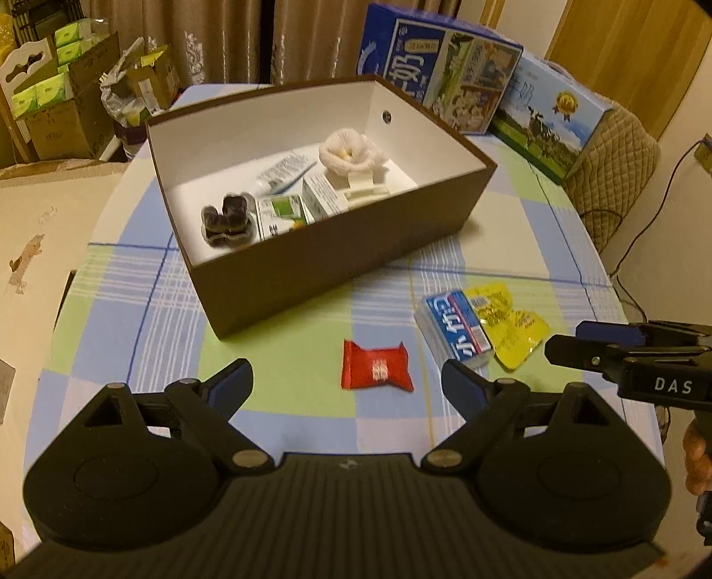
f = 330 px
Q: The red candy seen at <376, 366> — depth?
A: 28.9 cm
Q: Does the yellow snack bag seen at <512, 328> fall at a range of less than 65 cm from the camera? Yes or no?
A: yes
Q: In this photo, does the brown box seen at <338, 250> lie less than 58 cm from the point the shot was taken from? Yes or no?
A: yes
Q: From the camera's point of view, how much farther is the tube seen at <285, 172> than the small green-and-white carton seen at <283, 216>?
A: 7.3 cm
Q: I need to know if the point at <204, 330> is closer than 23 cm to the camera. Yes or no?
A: no
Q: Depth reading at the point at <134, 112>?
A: 80.0 cm
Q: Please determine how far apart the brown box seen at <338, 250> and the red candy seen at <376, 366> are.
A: 10.9 cm
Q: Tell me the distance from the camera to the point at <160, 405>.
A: 8.1 cm
